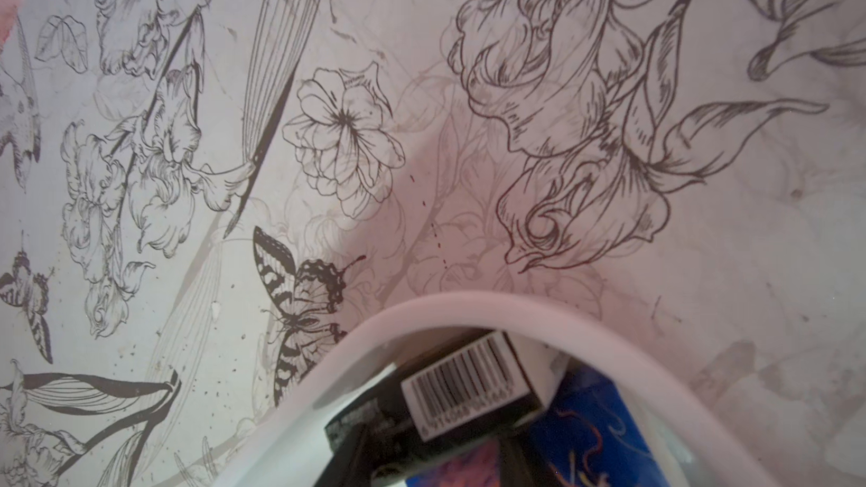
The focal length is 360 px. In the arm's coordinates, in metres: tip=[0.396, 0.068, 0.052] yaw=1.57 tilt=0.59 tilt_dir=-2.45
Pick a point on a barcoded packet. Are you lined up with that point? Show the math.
Barcoded packet: at (464, 385)
Where the gripper would land: (437, 443)
Gap right in the picture ≈ 0.009 m
Gap up in the picture ≈ 0.018 m
Picture right, in the arm's axes = (cos(yaw), sin(yaw)) = (cos(1.57), sin(1.57)) = (0.001, 1.000)
Picture up, in the arm's axes = (-sin(yaw), cos(yaw)) = (-1.000, 0.001)
Move = gap right * picture right + gap up * picture up = 0.009 * (0.001, 1.000) + 0.018 * (-1.000, 0.001) = (-0.018, 0.009) m
Goal = tip + move = (0.396, 0.068) + (-0.018, 0.009) = (0.378, 0.077) m
Length of the move = sqrt((-0.018)^2 + 0.009^2) = 0.02012 m
Lined up (within 0.02 m)? 0.02012 >= 0.02, so no
